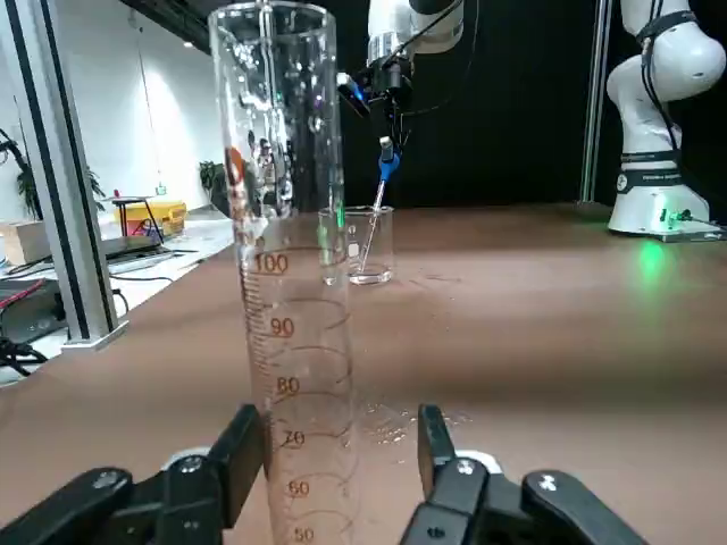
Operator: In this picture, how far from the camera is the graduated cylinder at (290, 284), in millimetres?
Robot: about 118 mm
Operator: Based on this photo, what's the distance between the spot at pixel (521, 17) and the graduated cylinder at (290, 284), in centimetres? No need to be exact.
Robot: about 173 cm
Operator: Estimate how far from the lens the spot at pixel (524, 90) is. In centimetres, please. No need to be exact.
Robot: about 155 cm
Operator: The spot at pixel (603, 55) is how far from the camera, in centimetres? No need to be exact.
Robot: about 149 cm
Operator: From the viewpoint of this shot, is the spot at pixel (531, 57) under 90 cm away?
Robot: nope
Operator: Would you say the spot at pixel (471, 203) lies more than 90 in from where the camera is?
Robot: nope
